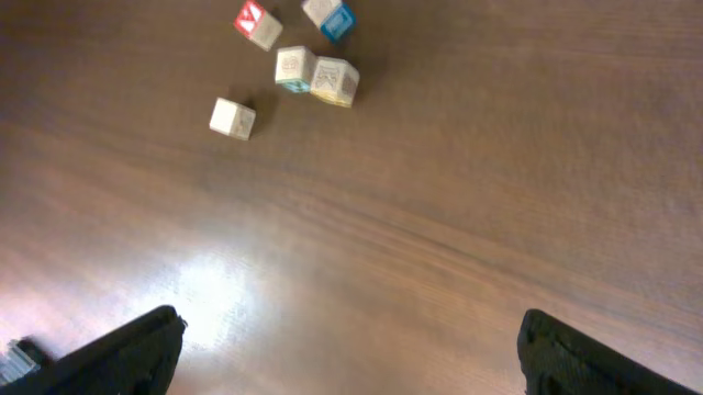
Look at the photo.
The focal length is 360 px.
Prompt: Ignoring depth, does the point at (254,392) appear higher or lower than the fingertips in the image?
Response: lower

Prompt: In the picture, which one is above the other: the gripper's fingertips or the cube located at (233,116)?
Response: the cube located at (233,116)

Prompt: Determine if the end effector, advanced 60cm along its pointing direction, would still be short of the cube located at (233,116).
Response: no

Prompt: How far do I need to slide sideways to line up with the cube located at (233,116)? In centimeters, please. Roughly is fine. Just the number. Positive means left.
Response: +12

